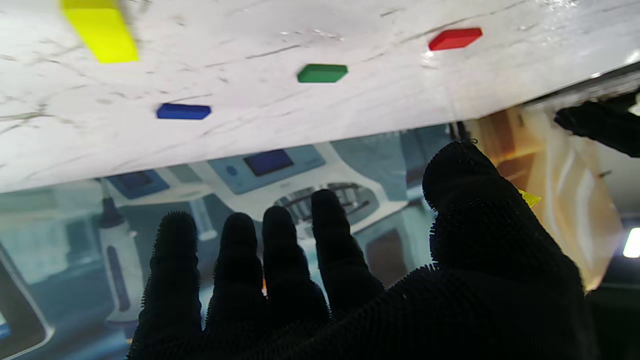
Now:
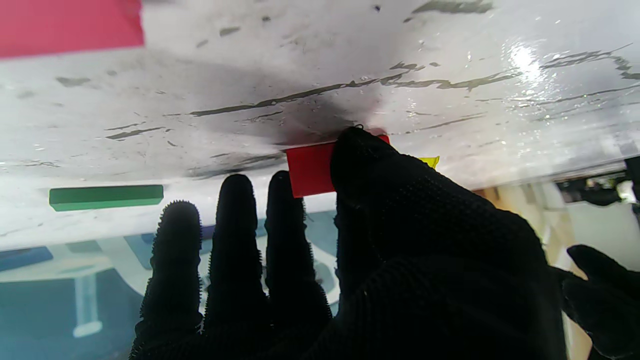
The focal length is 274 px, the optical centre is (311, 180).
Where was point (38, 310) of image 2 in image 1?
hidden
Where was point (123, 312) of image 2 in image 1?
hidden
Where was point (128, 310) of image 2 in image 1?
hidden
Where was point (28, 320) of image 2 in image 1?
hidden
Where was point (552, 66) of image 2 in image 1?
out of view
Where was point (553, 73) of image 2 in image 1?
out of view
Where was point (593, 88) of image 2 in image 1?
out of view
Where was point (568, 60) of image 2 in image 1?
out of view
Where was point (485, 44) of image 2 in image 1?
out of view
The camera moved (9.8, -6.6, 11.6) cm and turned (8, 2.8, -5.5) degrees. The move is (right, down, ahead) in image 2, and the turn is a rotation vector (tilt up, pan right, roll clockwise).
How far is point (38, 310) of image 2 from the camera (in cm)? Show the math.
Same point in image 1: hidden, so can't triangulate
Depth by eye ≈ 42.1 cm
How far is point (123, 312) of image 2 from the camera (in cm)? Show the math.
Same point in image 1: hidden, so can't triangulate
Depth by eye ≈ 48.0 cm
